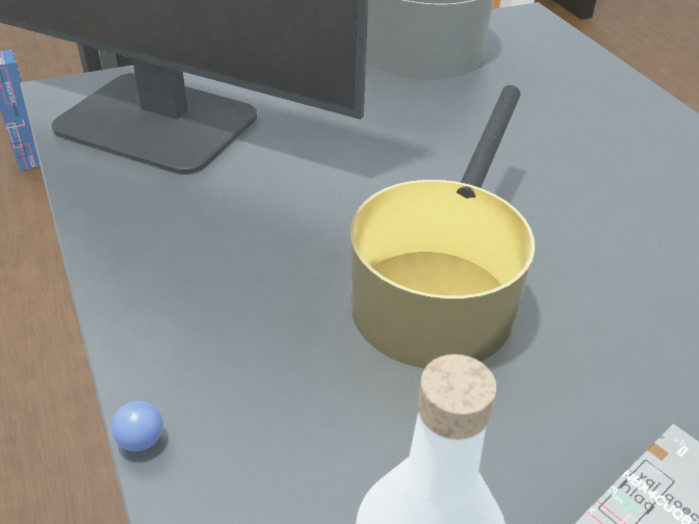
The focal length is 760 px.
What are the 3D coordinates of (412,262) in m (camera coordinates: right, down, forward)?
(0.067, 0.001, 0.799)

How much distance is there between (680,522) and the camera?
541 mm

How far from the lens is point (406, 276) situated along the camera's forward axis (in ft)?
2.569

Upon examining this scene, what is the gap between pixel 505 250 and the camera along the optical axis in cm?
75.4

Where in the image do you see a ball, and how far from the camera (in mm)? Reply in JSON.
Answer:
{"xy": [136, 426], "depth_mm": 601}

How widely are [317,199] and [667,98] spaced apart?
56.8 cm

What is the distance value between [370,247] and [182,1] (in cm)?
35.7

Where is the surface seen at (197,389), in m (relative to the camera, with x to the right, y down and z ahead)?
(-0.134, 0.112, 0.674)

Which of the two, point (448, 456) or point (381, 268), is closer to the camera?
point (448, 456)

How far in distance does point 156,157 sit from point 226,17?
0.626ft

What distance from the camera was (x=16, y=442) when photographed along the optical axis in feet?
4.873

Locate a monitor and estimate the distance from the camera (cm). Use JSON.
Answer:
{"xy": [202, 44], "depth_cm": 88.1}

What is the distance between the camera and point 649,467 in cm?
57.5

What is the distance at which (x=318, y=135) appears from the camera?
986 mm

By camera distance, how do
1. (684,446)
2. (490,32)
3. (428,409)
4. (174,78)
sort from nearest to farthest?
(428,409), (684,446), (174,78), (490,32)

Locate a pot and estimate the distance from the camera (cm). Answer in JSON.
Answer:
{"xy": [441, 259], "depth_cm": 80.4}

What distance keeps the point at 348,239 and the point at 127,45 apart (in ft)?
1.224

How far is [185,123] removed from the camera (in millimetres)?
981

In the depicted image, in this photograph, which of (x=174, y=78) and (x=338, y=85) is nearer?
(x=338, y=85)

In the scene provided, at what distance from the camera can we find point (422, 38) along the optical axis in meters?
1.064
